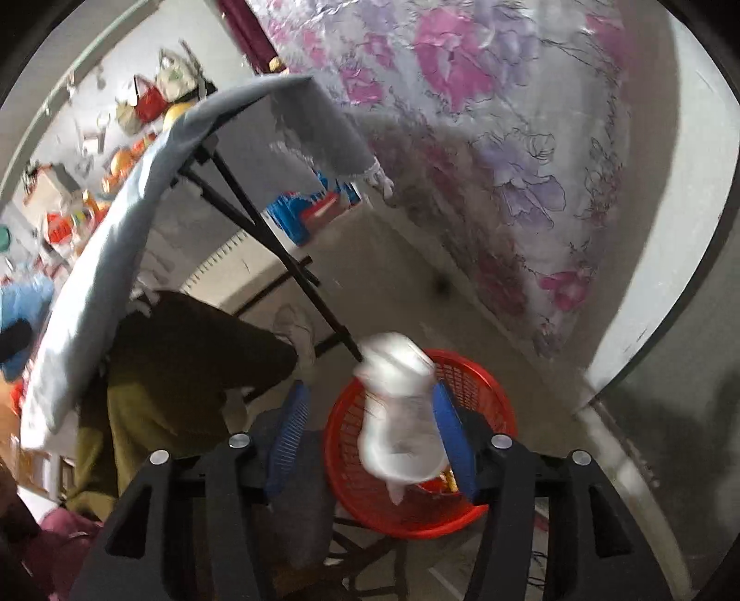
The point at column 471, row 447 lies at roughly 8 centimeters from the camera.
The point at column 178, row 341 lies at roughly 26 centimeters from the camera.
The point at column 346, row 268 lies at roughly 104 centimeters from the camera.
The point at column 330, row 223 lies at roughly 120 centimeters from the camera.
